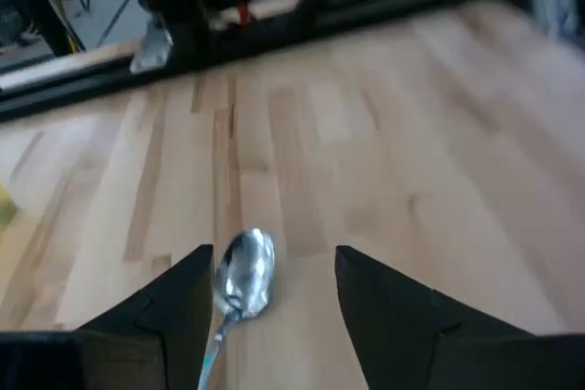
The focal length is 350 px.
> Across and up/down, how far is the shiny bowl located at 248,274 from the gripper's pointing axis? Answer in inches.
Left by 0.3in; down by 2.7in.
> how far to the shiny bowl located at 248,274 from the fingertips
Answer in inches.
4.7in.
